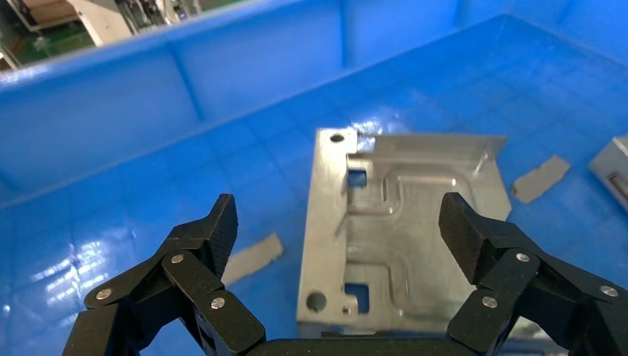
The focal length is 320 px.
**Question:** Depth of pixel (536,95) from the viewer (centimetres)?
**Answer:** 41.8 centimetres

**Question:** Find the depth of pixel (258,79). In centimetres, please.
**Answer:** 41.2 centimetres

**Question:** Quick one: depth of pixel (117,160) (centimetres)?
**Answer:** 38.8 centimetres

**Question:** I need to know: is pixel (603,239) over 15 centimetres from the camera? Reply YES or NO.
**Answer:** YES

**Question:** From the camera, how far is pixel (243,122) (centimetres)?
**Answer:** 42.9 centimetres

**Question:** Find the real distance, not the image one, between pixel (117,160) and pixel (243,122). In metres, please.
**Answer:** 0.159 metres

